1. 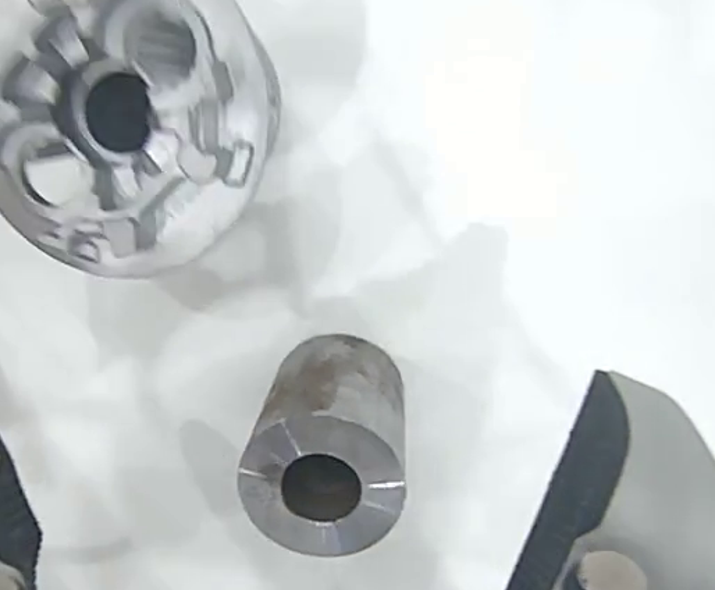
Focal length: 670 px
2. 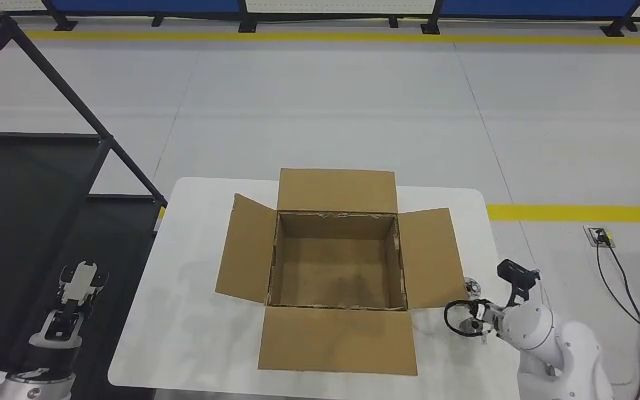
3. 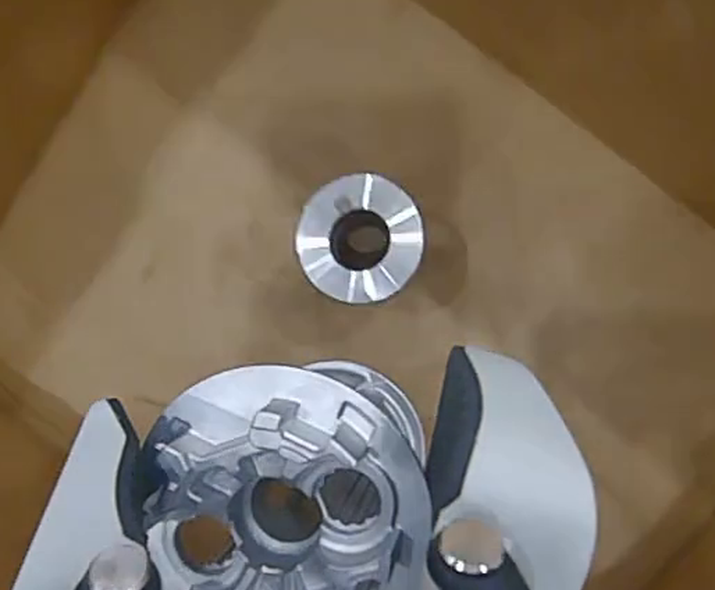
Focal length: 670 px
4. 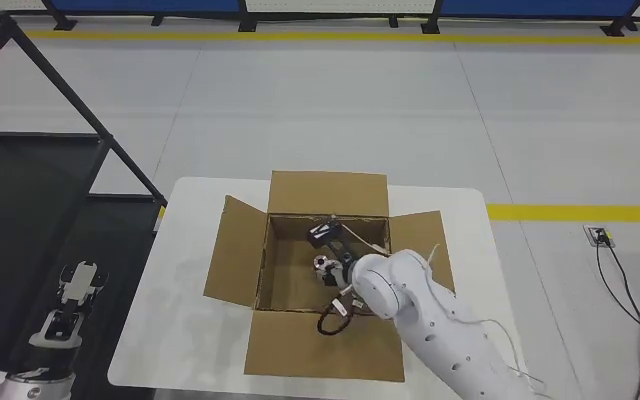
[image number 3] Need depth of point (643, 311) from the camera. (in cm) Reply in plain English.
The camera depth at point (643, 311) is 25.3 centimeters.
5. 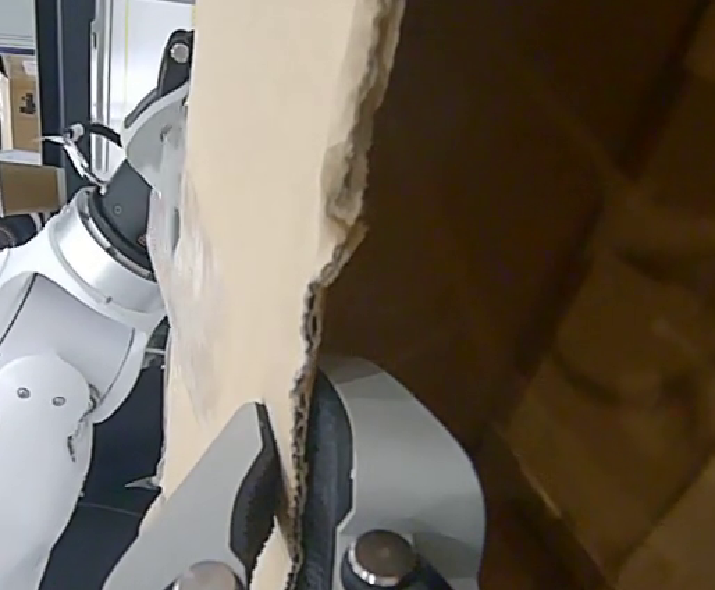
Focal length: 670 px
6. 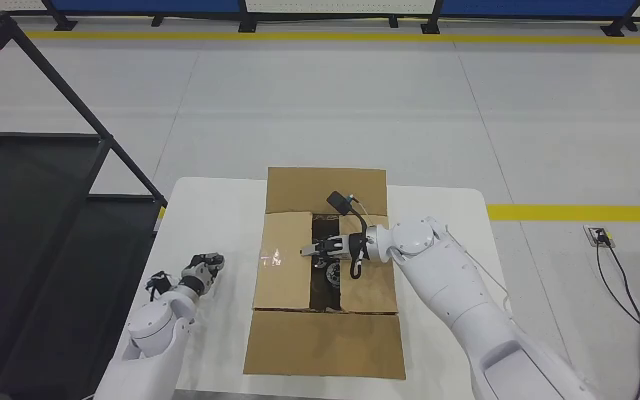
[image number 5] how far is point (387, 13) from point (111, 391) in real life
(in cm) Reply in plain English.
A string stretched from point (111, 391) to point (387, 13) would measure 35.4 centimeters.
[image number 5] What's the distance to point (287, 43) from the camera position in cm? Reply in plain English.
In camera coordinates, point (287, 43) has a depth of 10.1 centimeters.
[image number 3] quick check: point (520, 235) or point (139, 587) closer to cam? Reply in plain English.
Between point (520, 235) and point (139, 587), the lens is nearest to point (139, 587).
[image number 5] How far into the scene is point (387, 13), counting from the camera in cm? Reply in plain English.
From the look of it, point (387, 13) is 7.9 centimeters from the camera.
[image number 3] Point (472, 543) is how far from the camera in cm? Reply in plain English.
Measured from the camera, point (472, 543) is 8.0 centimeters away.
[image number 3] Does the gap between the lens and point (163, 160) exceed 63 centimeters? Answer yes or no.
no
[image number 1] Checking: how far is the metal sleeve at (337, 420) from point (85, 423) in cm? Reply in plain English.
The estimated distance from point (85, 423) to the metal sleeve at (337, 420) is 10.1 centimeters.
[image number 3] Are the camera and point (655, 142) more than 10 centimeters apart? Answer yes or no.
yes
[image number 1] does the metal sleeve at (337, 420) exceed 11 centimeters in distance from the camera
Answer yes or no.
yes
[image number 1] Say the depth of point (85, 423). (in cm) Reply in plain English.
The camera depth at point (85, 423) is 20.2 centimeters.
